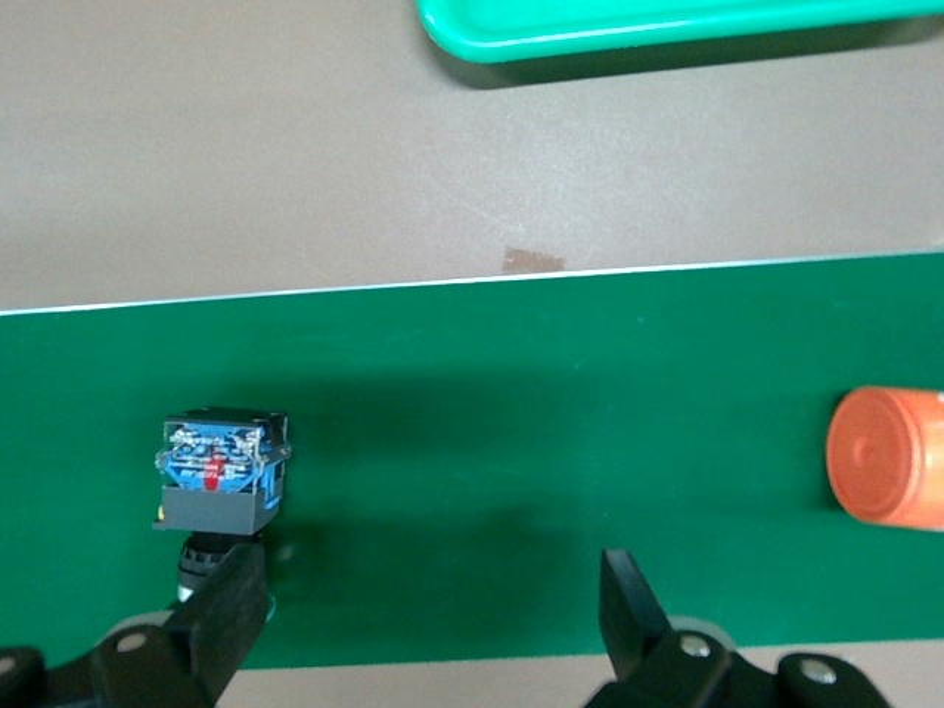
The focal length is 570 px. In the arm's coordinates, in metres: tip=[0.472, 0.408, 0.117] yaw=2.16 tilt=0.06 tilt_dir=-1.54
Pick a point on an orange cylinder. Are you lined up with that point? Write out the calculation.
Orange cylinder: at (887, 431)
Going straight down, the gripper lands at: (452, 502)
Gap right in the image ≈ 0.143 m
Gap up in the image ≈ 0.033 m
Image right, in the arm's axes = (cos(yaw), sin(yaw)) = (cos(2.16), sin(2.16)) = (-0.556, 0.831)
Image up, in the arm's axes = (-sin(yaw), cos(yaw)) = (-0.831, -0.556)
Move = gap right * image right + gap up * image up = 0.143 * (-0.556, 0.831) + 0.033 * (-0.831, -0.556) = (-0.107, 0.100) m
Target = tip + move = (0.472, 0.408) + (-0.107, 0.100) = (0.365, 0.508) m
Length of the move = sqrt((-0.107)^2 + 0.100^2) = 0.146 m
Lined up (within 0.02 m)? 0.146 >= 0.02, so no
